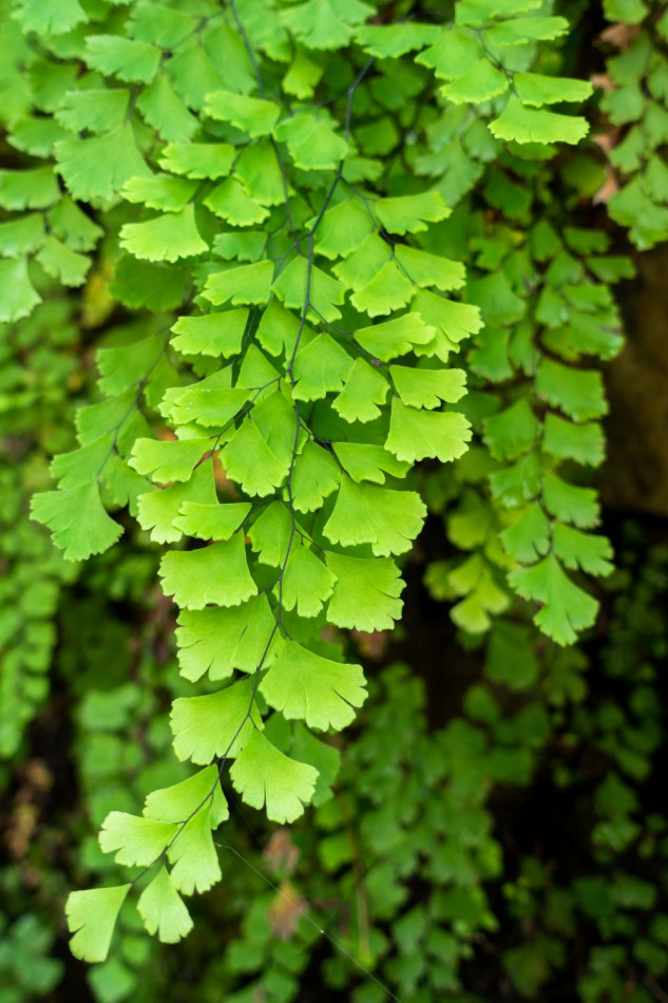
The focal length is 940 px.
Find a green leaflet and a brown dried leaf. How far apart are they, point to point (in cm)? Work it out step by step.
Green leaflet: pixel (313, 687), depth ~ 16.9 cm
Brown dried leaf: pixel (286, 911), depth ~ 29.0 cm
Offset in the image plane ~ 9.3 cm
Depth offset = 29.0 - 16.9 = 12.1 cm
Total distance = sqrt(offset in the image plane**2 + depth offset**2) = sqrt(9.3**2 + 12.1**2) = 15.3 cm
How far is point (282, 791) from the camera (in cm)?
16.4
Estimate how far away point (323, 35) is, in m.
0.190
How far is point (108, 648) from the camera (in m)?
0.386
